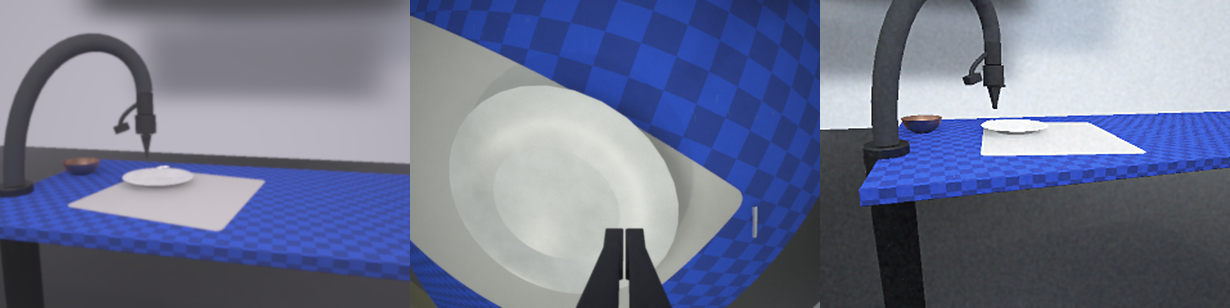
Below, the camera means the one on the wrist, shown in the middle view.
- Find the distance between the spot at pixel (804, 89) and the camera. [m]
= 0.113
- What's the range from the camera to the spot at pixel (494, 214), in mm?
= 164
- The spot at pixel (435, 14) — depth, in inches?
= 4.3
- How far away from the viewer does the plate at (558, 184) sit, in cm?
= 14.9
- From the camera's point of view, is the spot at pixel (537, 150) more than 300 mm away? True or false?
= false
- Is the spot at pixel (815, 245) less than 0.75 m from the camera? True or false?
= false
